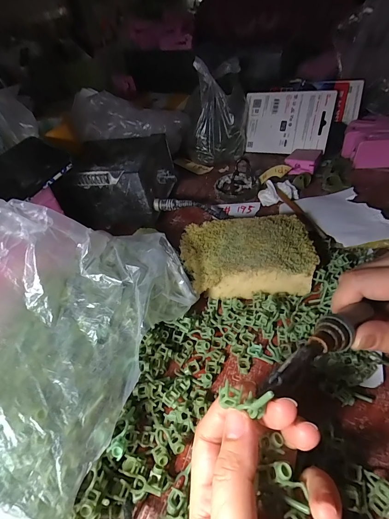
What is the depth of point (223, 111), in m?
0.45
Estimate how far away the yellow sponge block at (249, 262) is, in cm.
32.6
